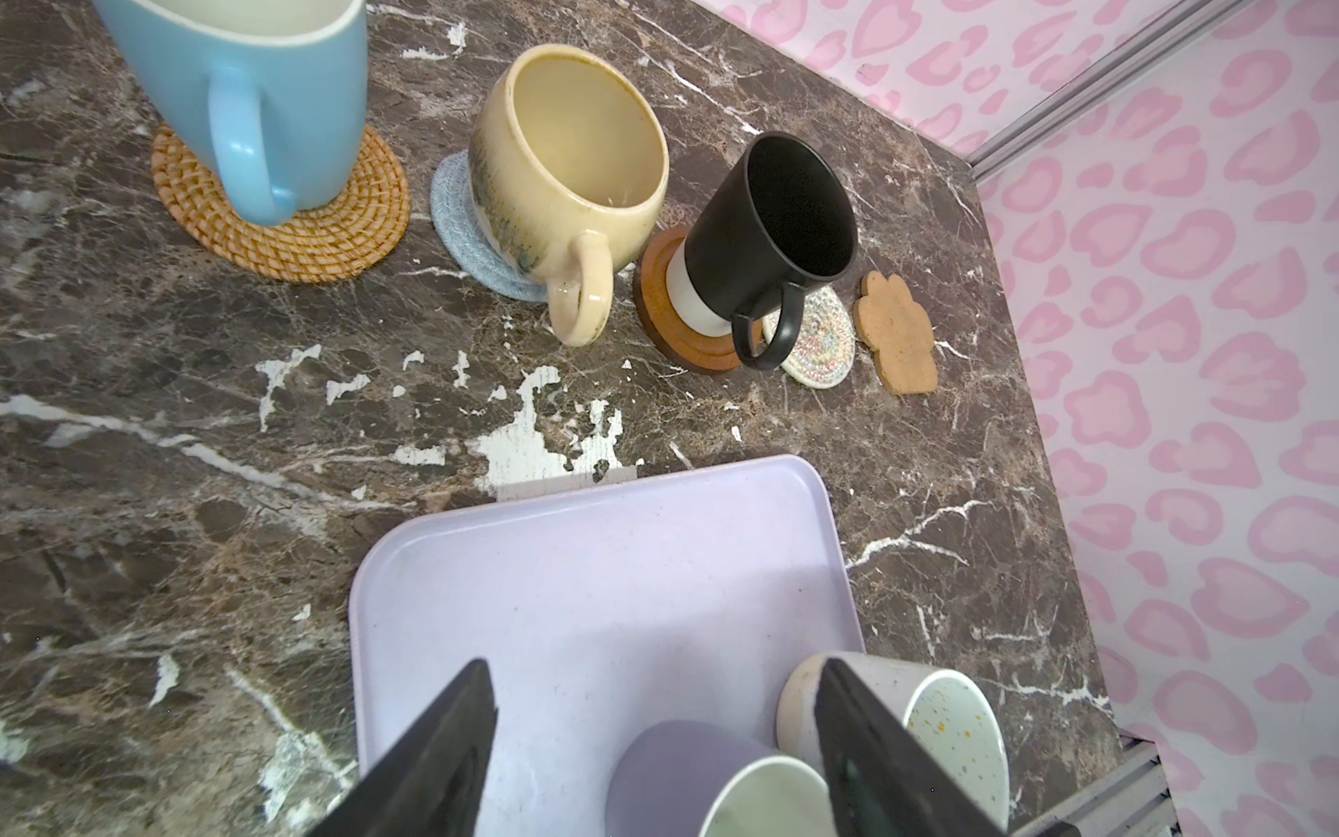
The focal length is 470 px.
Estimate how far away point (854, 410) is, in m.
0.417
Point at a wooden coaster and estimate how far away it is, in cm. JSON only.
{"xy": [341, 236], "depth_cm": 24.7}
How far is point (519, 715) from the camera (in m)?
0.234
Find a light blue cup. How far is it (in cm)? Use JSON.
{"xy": [248, 71], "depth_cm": 15.5}
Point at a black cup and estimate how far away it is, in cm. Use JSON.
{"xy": [774, 199], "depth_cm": 31.3}
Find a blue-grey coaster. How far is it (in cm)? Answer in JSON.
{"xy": [476, 257], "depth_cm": 27.9}
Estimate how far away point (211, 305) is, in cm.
21.8
